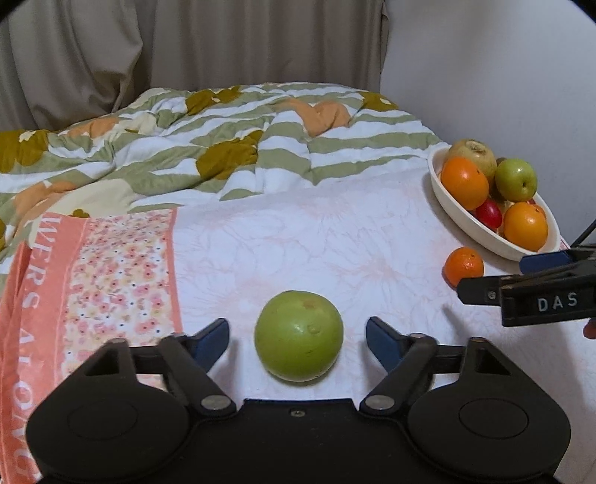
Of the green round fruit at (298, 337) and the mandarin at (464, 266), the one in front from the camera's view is the green round fruit.
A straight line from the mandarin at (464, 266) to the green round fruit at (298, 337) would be 15.1 centimetres long.
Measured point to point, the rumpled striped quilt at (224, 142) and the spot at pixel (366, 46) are 99.0 centimetres apart.
